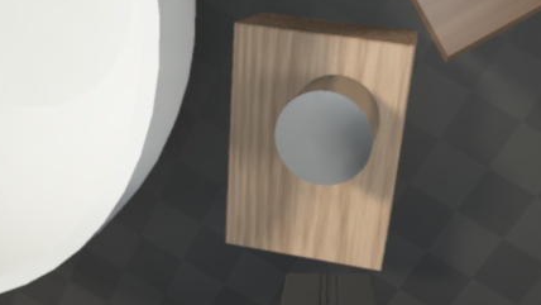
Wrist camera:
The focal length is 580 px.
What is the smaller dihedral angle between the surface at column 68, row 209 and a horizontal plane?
67°

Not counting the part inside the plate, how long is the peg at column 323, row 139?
2.0 cm

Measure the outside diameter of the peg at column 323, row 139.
2.5 cm

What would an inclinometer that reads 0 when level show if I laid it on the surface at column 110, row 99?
36°

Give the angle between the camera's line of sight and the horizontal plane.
65°

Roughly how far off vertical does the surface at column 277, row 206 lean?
90°

